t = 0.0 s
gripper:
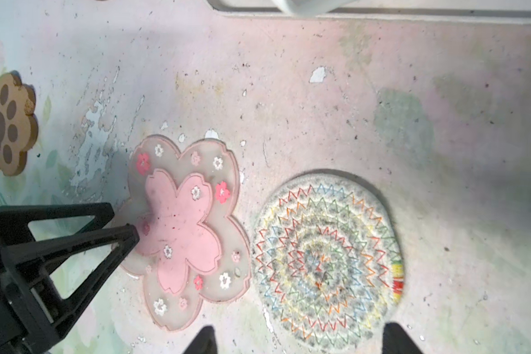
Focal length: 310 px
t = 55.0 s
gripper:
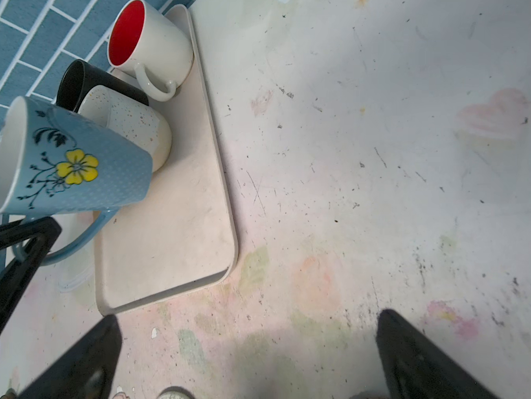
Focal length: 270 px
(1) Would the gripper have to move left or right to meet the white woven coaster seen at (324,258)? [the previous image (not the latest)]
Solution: Right.
